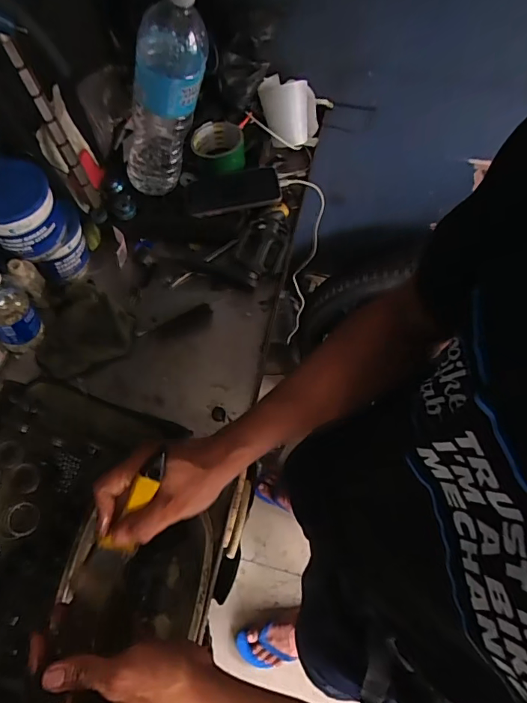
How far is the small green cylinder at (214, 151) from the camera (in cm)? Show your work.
Opposite edges: (190, 147), (245, 147)
Actual size: about 9.0 cm
Apparent size = 245 - 190 = 55 px
Focal length: about 450 px
Distance from the camera = focal length * actual size / apparent size = 450 * 9.0 / 55 = 73.6 cm
